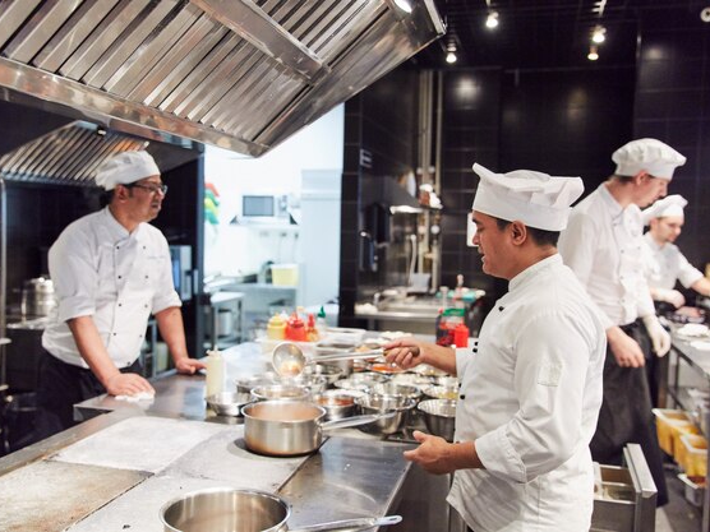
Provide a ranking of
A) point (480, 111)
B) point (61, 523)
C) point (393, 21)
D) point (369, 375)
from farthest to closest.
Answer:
point (480, 111)
point (369, 375)
point (393, 21)
point (61, 523)

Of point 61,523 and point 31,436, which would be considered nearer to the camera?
point 61,523

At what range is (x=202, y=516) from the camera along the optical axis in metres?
1.47

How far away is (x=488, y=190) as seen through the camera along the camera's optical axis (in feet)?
5.78

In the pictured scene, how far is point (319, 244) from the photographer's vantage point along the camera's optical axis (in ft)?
22.9

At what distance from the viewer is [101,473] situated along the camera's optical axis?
1772mm

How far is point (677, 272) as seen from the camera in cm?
607

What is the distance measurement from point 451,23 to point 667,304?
10.3 feet

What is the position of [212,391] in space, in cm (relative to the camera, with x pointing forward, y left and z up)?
(254, 52, -46)

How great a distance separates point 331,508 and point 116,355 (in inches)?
63.2

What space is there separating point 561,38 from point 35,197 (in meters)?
5.37

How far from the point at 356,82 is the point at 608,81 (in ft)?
22.7

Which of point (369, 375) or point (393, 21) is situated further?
point (369, 375)

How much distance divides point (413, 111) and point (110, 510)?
715 centimetres

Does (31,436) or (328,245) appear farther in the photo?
(328,245)

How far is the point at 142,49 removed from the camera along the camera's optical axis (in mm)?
1768

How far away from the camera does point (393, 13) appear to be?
2330 mm

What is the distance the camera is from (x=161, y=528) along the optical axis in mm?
1455

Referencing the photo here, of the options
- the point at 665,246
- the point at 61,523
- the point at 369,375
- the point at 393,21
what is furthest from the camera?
the point at 665,246

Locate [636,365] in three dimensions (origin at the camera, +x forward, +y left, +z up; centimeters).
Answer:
(323, -130, -46)

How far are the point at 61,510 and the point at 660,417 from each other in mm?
4184

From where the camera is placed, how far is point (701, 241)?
21.1ft

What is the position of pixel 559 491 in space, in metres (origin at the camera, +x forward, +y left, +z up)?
(1.76, -0.52, -0.57)
